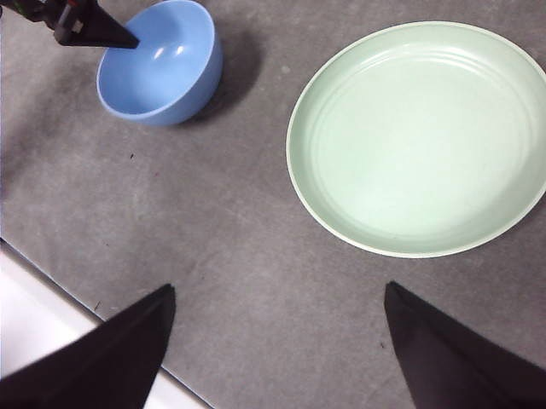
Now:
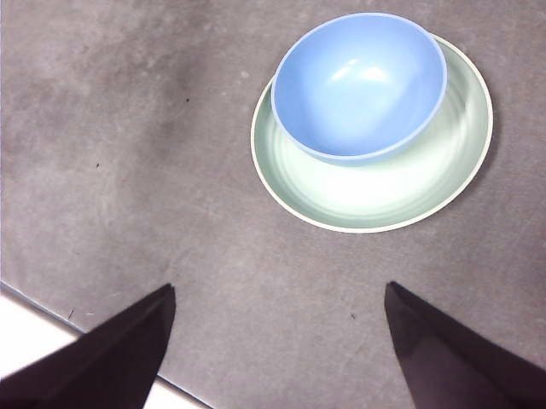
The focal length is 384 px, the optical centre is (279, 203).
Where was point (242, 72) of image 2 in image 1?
[283, 67]
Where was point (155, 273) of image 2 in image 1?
[181, 273]
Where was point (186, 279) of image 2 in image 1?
[210, 284]
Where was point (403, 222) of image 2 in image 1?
[448, 250]
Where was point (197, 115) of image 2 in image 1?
[233, 111]
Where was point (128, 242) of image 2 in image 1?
[156, 238]
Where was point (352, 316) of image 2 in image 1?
[381, 345]
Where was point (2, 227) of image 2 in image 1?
[38, 211]
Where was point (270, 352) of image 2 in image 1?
[290, 371]
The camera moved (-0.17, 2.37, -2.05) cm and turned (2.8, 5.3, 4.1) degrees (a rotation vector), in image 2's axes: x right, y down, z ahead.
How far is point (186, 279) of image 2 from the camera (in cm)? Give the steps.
In image 1: (210, 284)
Lens distortion: small
With the camera's turn undone = (210, 284) rotated by (-2.8, -5.3, -4.1) degrees = (178, 312)
Parallax in y = 312 - 279 = 33 px
Pixels from centre = 312 - 203 = 109 px
Depth = (focal length * move down - pixels from centre * move ahead) / parallax = (384 * 2.37 - 109 * (-2.05)) / 33 = (910.08 - (-223.45)) / 33 = 1133.53 / 33 = 34.3 cm
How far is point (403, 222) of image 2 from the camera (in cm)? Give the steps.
In image 1: (448, 250)
Lens distortion: small
With the camera's turn undone = (448, 250) rotated by (-2.8, -5.3, -4.1) degrees = (412, 257)
Parallax in y = 257 - 222 = 35 px
Pixels from centre = 257 - 203 = 54 px
Depth = (focal length * move down - pixels from centre * move ahead) / parallax = (384 * 2.37 - 54 * (-2.05)) / 35 = (910.08 - (-110.7)) / 35 = 1020.78 / 35 = 29.2 cm
